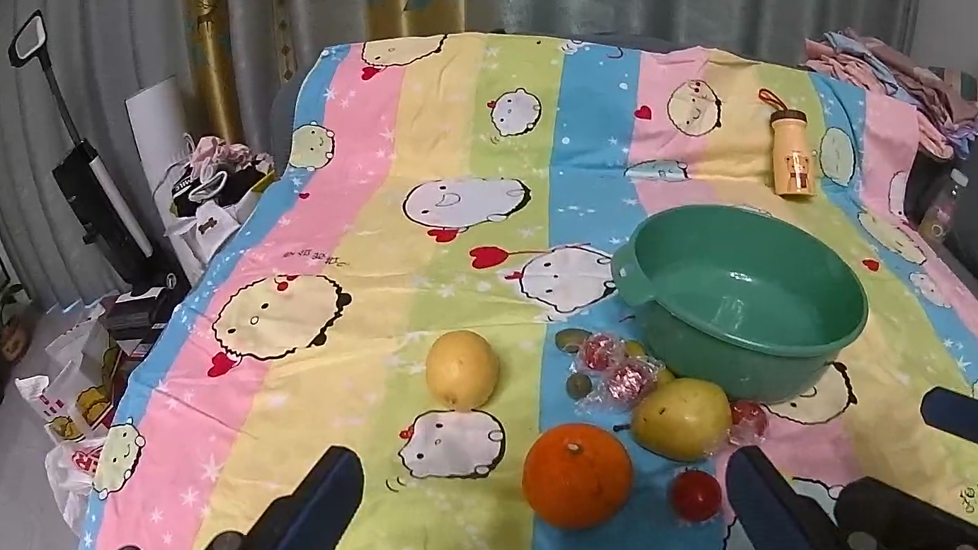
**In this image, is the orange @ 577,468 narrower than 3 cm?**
no

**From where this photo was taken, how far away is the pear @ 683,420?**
I'd estimate 25.2 cm.

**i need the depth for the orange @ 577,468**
Around 22.3 cm.

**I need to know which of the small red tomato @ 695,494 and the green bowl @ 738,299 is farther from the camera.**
It would be the green bowl.

